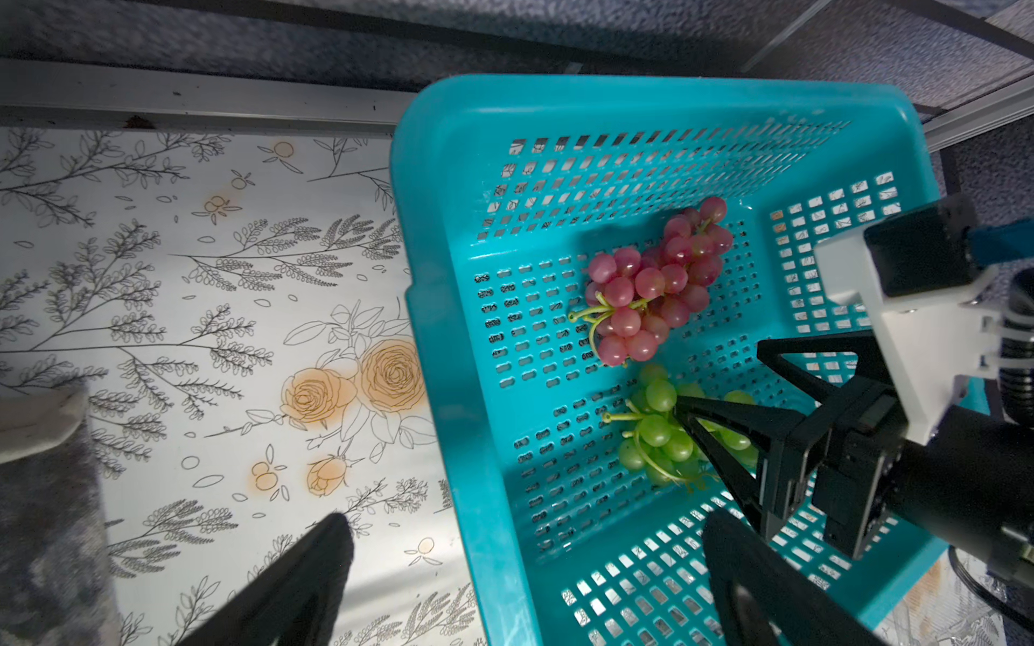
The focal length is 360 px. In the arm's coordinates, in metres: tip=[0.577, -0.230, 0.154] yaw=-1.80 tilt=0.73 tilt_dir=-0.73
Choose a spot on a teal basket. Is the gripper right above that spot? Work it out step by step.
Teal basket: pixel (543, 171)
Where the gripper would land: (493, 500)
Gap right in the image ~ 0.035 m
Gap up in the image ~ 0.129 m
Image right, in the arm's axes = (cos(yaw), sin(yaw)) = (cos(-1.80), sin(-1.80)) = (-0.227, -0.974)
Image up, in the arm's axes = (-sin(yaw), cos(yaw)) = (0.974, -0.227)
Move = gap right * image right + gap up * image up = 0.035 * (-0.227, -0.974) + 0.129 * (0.974, -0.227) = (0.118, -0.063) m
Target = tip + move = (0.577, -0.230) + (0.118, -0.063) = (0.695, -0.293) m
Length of the move = sqrt(0.118**2 + (-0.063)**2) = 0.134 m
Lined up (within 0.02 m)? 0.134 >= 0.02, so no
